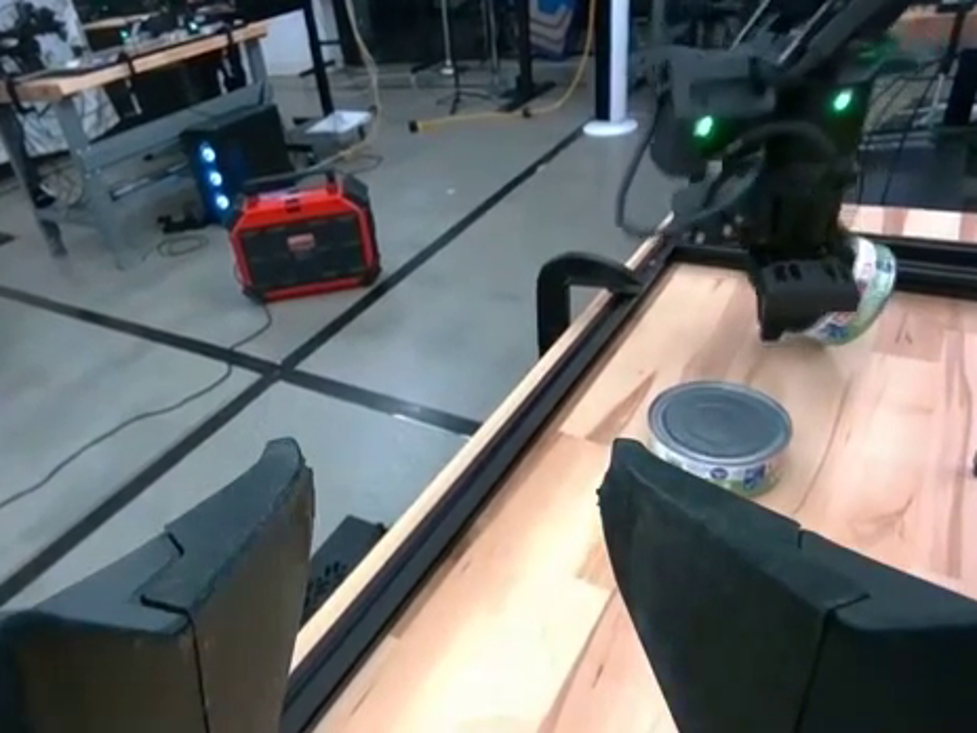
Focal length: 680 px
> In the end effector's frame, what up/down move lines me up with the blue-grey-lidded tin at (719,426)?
down by 13.5 centimetres
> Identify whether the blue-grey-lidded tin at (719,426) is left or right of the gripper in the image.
right
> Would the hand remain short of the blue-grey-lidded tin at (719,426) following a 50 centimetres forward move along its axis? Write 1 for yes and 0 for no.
0
